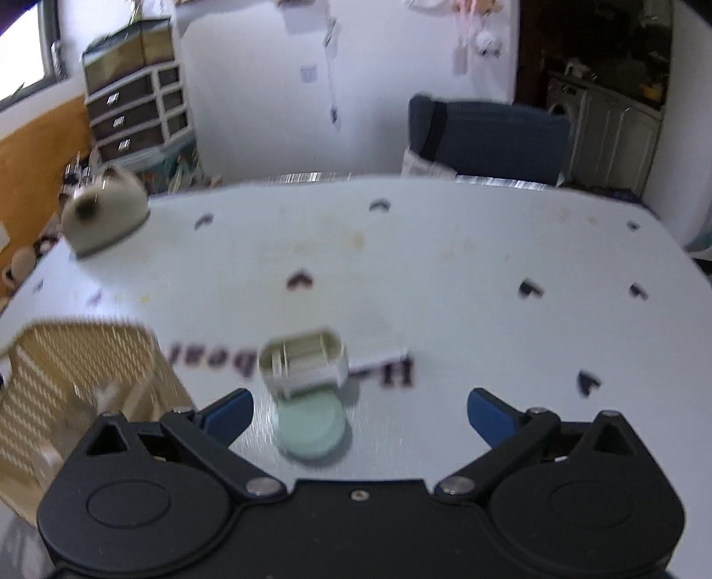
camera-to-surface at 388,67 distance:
84.9 centimetres
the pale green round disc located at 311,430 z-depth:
20.2 centimetres
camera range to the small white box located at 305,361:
23.6 centimetres
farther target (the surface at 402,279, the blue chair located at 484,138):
The blue chair located at 484,138
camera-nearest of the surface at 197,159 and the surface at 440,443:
The surface at 440,443
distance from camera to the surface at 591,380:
22.5 centimetres
